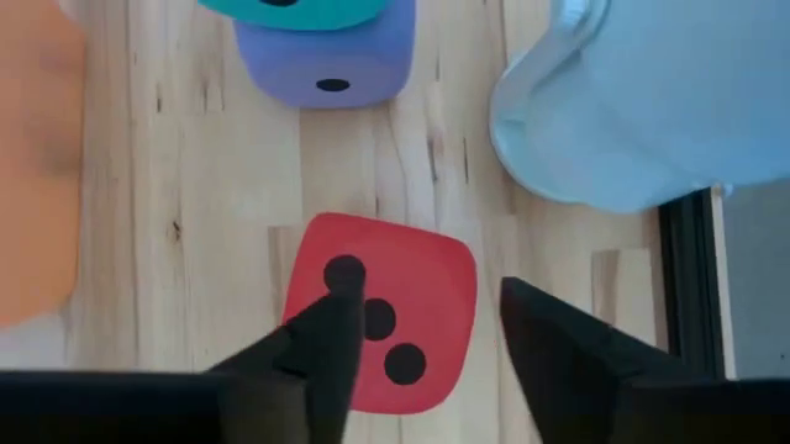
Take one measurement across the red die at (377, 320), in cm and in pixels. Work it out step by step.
Real size: about 7.8 cm
Endpoints: (358, 411), (398, 224)
Size in pixels = sqrt((398 - 358)^2 + (411 - 224)^2) = 191 px
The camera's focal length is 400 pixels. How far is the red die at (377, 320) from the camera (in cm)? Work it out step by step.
Depth = focal length * real size / size in pixels = 400 * 7.8 / 191 = 16.3 cm
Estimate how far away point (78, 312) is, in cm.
22.8
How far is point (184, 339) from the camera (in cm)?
23.2
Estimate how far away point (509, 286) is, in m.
0.100
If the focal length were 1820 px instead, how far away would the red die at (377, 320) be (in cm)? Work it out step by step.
Depth = focal length * real size / size in pixels = 1820 * 7.8 / 191 = 74.3 cm
